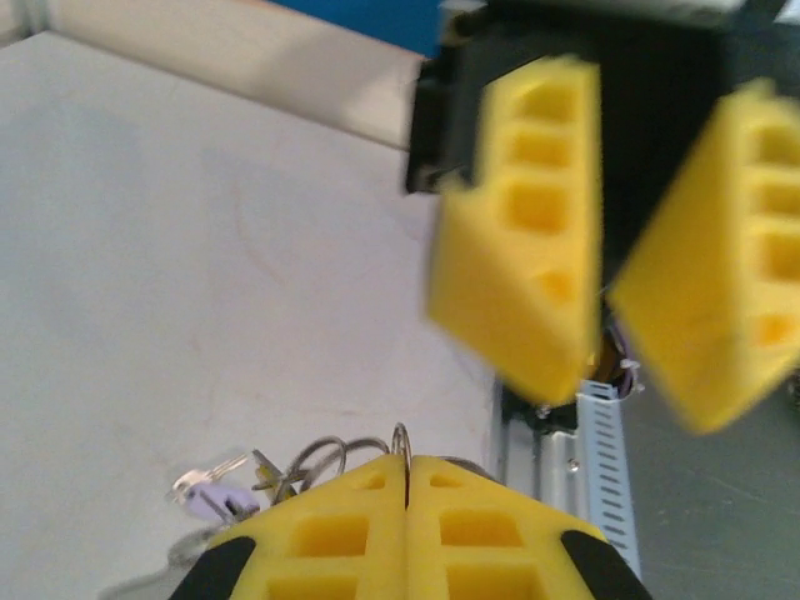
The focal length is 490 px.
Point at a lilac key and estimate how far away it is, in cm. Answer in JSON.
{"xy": [209, 500], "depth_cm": 33.2}
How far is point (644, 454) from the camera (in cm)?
44.5
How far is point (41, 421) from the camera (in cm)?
34.1
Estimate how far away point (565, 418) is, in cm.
44.3
